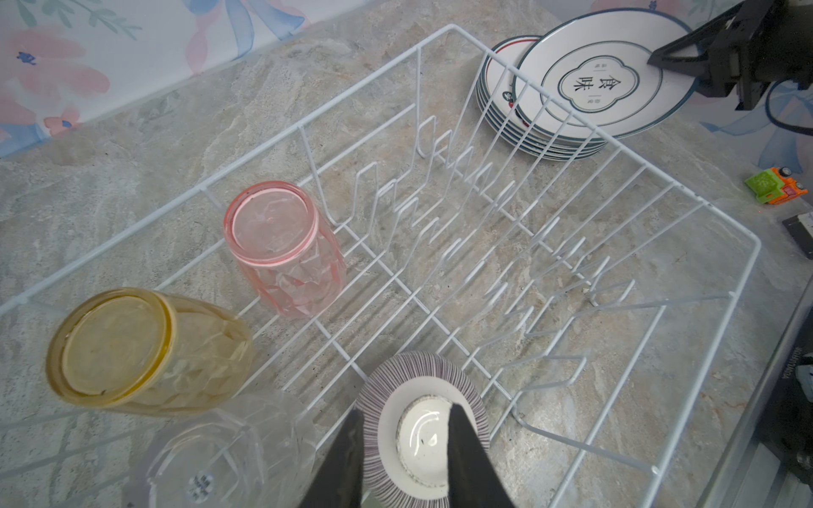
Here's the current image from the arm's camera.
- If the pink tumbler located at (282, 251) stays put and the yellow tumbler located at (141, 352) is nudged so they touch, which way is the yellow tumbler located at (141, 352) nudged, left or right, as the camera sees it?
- Right.
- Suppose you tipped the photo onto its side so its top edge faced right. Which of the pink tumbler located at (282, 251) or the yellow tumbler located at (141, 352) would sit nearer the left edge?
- The yellow tumbler.
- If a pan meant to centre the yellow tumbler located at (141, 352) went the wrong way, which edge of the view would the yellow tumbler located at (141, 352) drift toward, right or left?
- Left.
